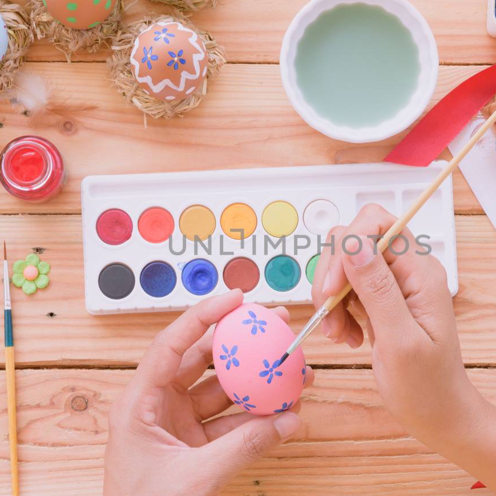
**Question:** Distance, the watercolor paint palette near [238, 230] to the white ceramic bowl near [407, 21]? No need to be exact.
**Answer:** 17 cm

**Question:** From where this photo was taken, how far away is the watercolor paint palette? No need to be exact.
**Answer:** 54 cm

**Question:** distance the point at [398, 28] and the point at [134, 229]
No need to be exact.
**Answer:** 21 cm

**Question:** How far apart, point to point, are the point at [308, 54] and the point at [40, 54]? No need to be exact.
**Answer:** 17 cm

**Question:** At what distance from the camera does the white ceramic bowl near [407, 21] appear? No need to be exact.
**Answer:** 54 cm

